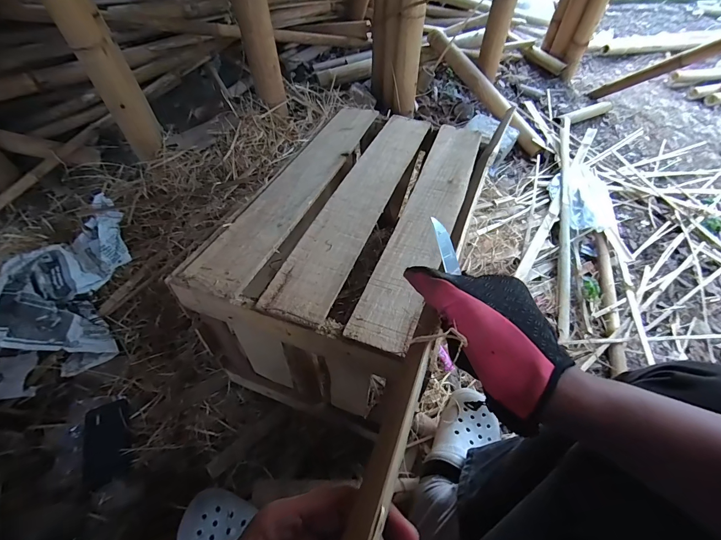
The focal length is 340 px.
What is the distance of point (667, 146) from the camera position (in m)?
1.63

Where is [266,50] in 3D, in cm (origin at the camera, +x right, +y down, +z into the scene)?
(-31.8, -74.2, 115.9)

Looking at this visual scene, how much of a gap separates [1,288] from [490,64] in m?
2.06

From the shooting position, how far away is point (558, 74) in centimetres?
185.8

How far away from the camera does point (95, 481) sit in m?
0.67

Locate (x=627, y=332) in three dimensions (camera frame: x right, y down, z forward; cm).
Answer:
(73.9, 17.4, 94.0)

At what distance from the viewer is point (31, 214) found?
1.04 metres

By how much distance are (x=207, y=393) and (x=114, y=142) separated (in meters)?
1.28

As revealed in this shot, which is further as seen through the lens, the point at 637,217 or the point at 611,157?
the point at 611,157

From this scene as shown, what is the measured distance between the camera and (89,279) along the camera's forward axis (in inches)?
35.47

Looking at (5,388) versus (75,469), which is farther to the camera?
(5,388)

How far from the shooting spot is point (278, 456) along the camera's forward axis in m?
0.66

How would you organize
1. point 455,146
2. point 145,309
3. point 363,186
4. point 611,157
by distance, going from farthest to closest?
1. point 611,157
2. point 145,309
3. point 455,146
4. point 363,186

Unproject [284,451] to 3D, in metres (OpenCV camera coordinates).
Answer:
(-0.145, 0.345, 0.659)

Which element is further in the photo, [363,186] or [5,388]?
[5,388]

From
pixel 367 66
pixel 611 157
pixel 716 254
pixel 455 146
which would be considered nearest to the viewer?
pixel 455 146

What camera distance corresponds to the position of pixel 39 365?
794 millimetres

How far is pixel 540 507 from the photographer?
0.37 m

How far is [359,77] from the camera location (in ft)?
5.54

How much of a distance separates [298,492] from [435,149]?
720mm

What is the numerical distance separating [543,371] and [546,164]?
4.868 ft

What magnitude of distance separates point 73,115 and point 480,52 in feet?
6.08

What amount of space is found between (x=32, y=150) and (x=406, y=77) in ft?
4.45
